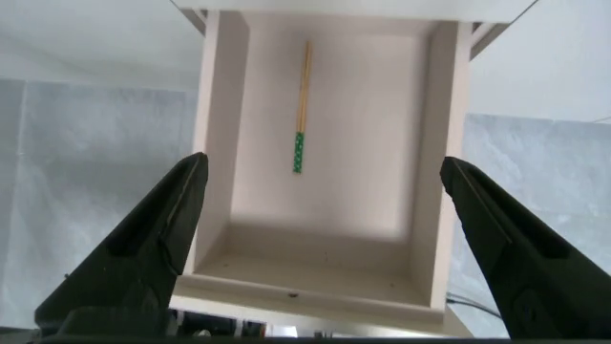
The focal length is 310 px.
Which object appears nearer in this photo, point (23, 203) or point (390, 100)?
point (390, 100)

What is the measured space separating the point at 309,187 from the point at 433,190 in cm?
21.2

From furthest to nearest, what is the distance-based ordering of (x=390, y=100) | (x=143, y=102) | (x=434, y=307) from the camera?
(x=143, y=102)
(x=390, y=100)
(x=434, y=307)

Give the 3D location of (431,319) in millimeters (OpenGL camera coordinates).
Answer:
(152, -177, -373)

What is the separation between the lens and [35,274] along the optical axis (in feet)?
3.429

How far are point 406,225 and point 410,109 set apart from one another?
0.644ft

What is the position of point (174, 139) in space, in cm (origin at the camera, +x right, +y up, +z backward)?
(-40.4, 10.0, -96.2)

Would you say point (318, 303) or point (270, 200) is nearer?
point (318, 303)

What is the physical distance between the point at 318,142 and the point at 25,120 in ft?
3.417

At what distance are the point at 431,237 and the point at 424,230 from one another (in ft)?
0.115

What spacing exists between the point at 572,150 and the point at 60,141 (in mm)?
1523

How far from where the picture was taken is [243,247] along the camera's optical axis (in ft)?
1.818

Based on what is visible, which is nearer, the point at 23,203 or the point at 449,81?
the point at 449,81

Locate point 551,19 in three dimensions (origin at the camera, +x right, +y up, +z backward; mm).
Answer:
(279, 173, -349)

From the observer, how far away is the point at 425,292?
1.334 feet

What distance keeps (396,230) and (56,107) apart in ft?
3.719

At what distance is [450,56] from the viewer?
40.6 centimetres

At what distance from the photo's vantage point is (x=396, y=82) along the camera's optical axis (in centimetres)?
51.9

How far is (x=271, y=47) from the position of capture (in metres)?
0.533

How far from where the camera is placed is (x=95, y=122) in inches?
39.34

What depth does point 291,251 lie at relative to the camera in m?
0.549

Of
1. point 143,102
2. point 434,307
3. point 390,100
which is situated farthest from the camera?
point 143,102

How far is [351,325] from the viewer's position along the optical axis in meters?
0.360
